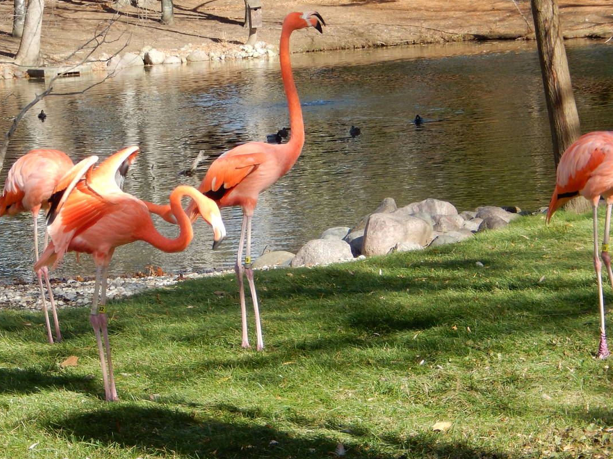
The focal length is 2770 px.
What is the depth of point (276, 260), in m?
15.145
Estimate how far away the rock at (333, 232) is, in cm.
1720.0
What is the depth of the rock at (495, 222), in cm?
1770.0
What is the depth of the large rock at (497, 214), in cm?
1800.0
